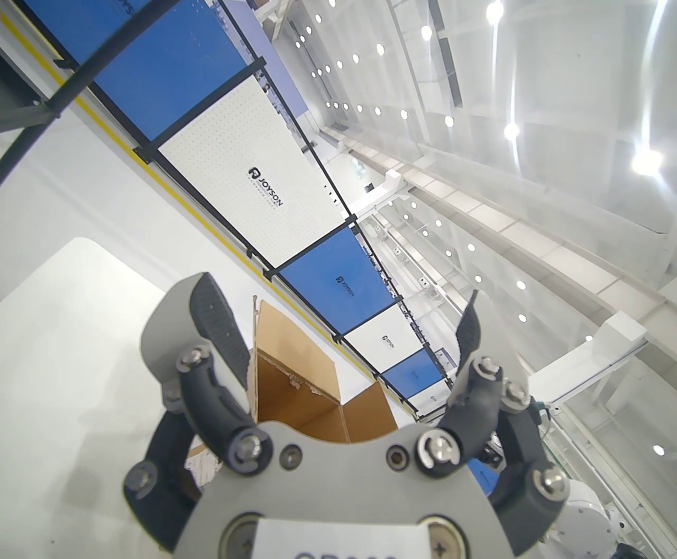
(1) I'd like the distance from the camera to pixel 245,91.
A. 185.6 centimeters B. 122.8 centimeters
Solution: A
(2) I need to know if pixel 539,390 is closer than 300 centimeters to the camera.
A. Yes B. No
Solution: B
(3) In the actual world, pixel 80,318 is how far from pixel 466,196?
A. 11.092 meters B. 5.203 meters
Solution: A
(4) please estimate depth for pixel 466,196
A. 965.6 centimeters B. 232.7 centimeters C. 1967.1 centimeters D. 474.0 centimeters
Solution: A
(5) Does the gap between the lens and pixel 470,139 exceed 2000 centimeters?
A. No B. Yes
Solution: A
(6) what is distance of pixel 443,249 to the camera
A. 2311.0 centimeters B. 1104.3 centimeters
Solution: B
